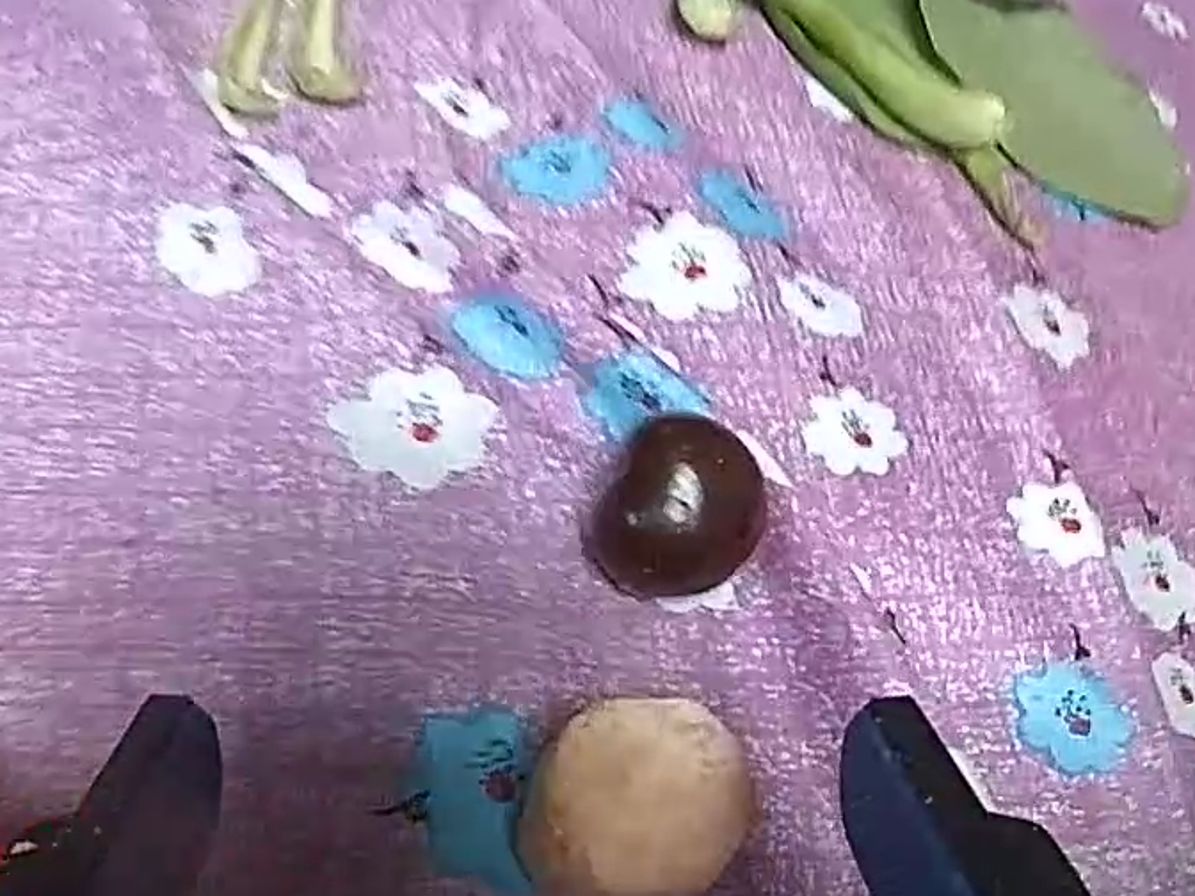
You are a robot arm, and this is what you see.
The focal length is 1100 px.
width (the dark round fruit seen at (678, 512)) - 2.6 centimetres
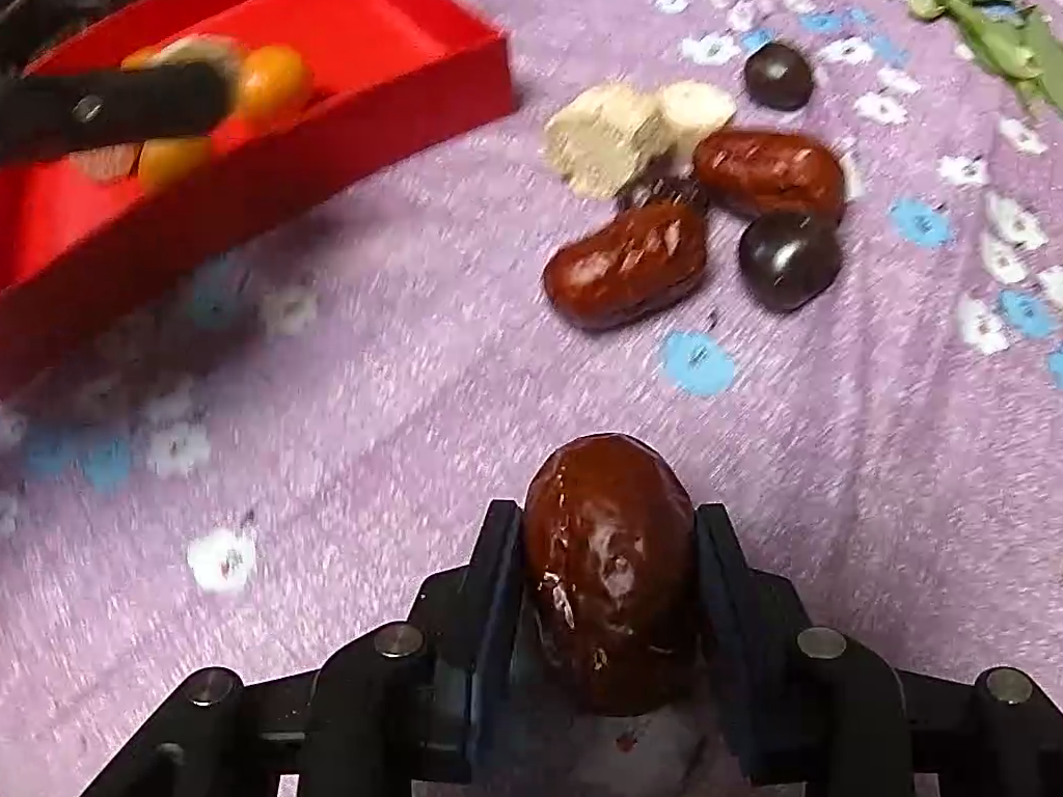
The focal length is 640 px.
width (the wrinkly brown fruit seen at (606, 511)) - 2.8 centimetres
